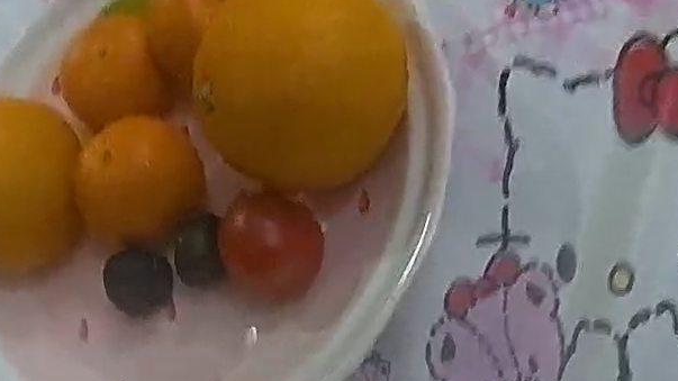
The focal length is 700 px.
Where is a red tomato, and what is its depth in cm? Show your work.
Position in the image: (271, 243)
Endpoints: (222, 220), (320, 269)
Span in the image = sqrt((320 - 222)^2 + (269 - 220)^2) = 110 px
True span ≈ 3.1 cm
Depth = focal length * true span / span in the image = 700 * 3.1 / 110 = 19.7 cm
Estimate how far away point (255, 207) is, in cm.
19.5
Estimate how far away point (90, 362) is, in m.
0.23
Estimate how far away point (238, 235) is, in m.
0.20
